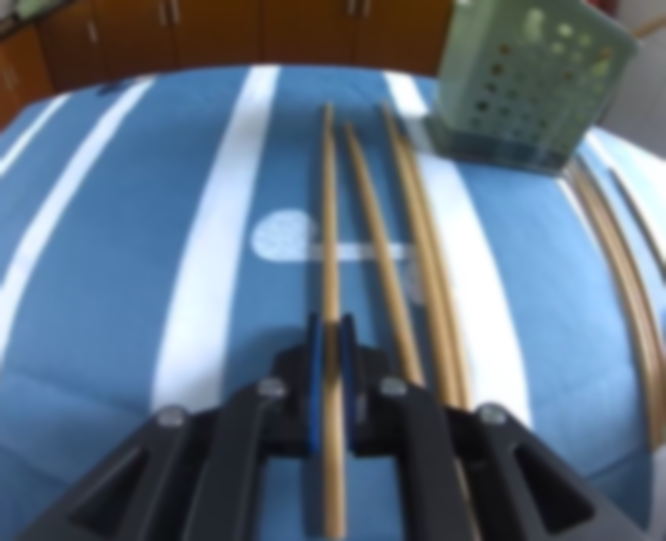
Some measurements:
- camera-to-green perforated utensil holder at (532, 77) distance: 14.9 cm
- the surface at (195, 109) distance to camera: 22.2 cm
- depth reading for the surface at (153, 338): 12.3 cm
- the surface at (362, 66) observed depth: 116.8 cm
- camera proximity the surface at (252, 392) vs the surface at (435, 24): the surface at (252, 392)
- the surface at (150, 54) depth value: 99.7 cm
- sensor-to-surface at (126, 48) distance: 94.0 cm
